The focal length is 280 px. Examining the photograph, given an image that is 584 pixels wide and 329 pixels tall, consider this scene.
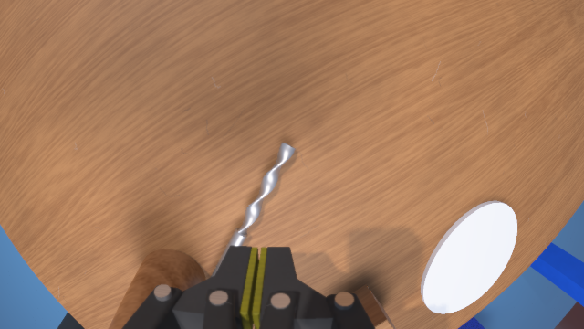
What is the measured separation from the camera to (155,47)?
10.7 centimetres

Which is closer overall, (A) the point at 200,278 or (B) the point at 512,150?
(A) the point at 200,278

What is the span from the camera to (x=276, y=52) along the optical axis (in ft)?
0.38

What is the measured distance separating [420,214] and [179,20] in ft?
0.54

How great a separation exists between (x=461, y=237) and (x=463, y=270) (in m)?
0.04

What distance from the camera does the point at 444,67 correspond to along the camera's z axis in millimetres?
130

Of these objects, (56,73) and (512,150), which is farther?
(512,150)

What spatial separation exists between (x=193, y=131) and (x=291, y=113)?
0.05 metres

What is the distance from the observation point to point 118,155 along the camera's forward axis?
11.7cm

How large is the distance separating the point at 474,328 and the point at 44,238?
204.8 cm

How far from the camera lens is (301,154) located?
0.13 m

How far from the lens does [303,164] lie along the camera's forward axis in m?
0.13

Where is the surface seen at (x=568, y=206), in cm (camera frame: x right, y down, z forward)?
(30.2, 4.6, 18.9)

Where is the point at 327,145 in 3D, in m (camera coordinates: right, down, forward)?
(0.017, -0.009, 0.131)

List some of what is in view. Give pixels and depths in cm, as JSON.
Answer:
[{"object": "cylinder", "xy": [153, 274], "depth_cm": 11.0}, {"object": "coaster", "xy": [469, 258], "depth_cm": 16.5}]

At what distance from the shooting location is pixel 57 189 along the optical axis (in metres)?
0.12

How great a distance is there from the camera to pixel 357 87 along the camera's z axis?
0.13m
